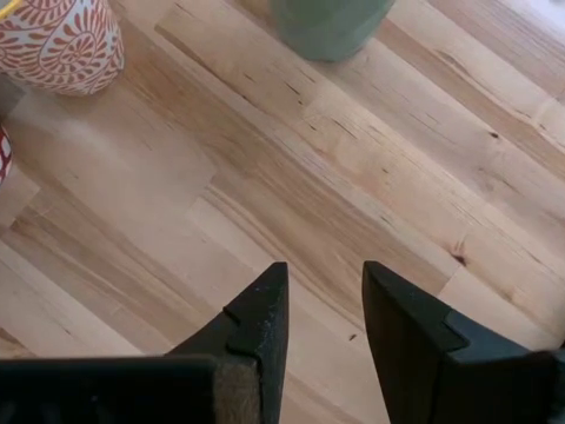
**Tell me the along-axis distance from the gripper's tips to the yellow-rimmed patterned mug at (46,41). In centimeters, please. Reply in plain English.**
The approach-axis offset between the TCP and the yellow-rimmed patterned mug at (46,41) is 10.3 cm.

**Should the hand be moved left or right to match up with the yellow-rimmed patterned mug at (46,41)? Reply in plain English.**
With the gripper as reference, the yellow-rimmed patterned mug at (46,41) sits to the left.

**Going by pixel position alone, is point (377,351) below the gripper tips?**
Yes.

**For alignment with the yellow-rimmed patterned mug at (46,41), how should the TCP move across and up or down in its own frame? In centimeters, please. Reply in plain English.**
The sideways and vertical offset from the gripper's axis to the yellow-rimmed patterned mug at (46,41) is 12.9 cm left and 6.8 cm up.

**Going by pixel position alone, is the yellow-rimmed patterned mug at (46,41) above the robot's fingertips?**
Yes.

